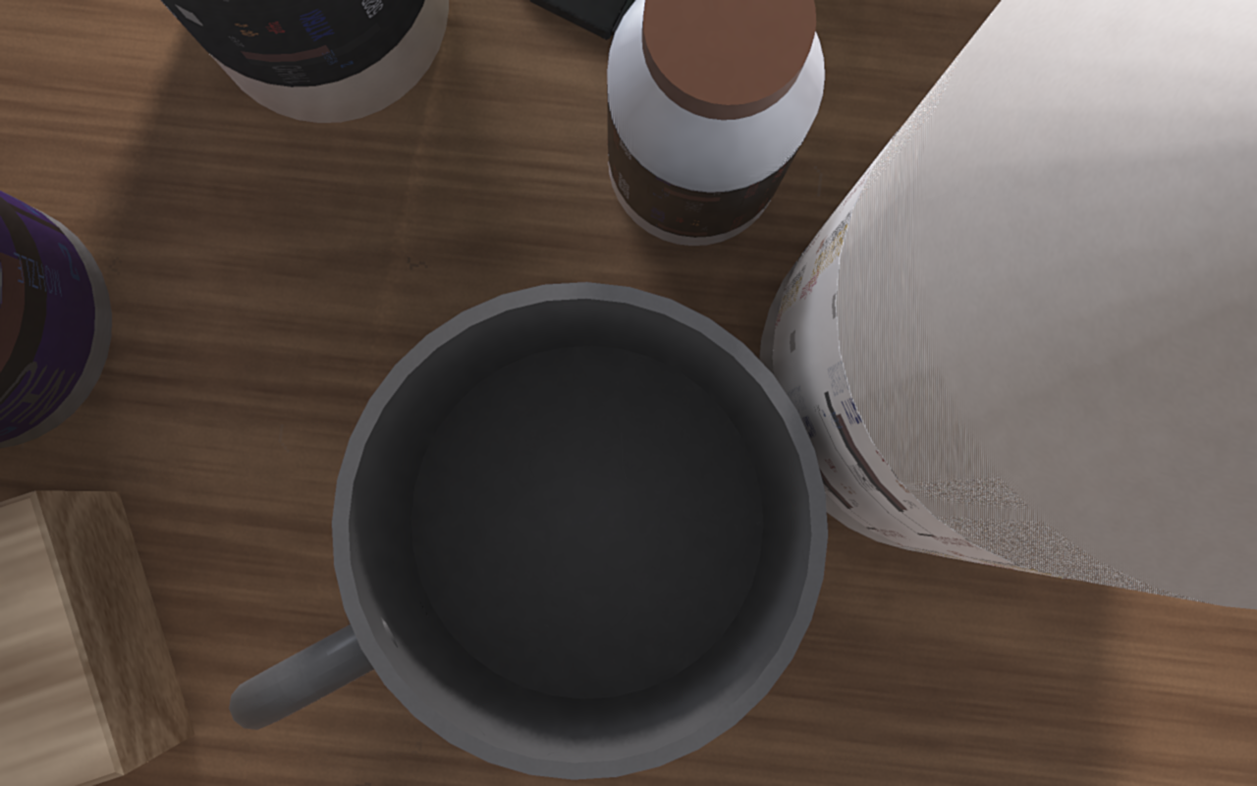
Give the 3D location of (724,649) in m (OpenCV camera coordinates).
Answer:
(0.022, 0.058, 0.417)

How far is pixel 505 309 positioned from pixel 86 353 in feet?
0.455

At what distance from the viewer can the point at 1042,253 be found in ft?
0.655

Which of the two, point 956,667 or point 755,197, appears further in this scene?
point 956,667

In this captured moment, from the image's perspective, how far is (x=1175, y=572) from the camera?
0.213 meters

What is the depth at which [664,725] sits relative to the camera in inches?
14.33

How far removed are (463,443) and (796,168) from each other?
0.106 m

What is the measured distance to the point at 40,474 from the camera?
0.448m

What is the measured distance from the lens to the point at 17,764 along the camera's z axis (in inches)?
14.87

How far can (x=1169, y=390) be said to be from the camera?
191 millimetres

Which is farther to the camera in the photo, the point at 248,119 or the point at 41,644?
the point at 248,119

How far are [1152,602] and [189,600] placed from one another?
0.233 m

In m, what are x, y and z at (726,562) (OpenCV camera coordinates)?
(0.023, 0.041, 0.444)

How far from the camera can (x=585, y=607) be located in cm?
44.4

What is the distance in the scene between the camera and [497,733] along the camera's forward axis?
13.90 inches

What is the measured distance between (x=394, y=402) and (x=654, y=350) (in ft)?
0.302

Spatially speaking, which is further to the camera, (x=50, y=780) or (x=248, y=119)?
(x=248, y=119)
